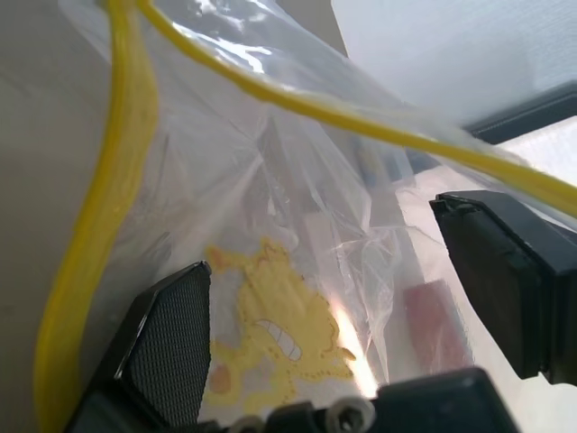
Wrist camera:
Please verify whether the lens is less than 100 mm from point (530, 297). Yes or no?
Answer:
Yes
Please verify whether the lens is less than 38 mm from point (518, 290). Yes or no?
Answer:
No
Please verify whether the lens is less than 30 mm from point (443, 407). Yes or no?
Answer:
No
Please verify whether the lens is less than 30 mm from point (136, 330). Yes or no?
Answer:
No
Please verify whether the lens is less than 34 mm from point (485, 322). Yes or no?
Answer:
No
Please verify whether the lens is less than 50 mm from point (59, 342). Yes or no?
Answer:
No
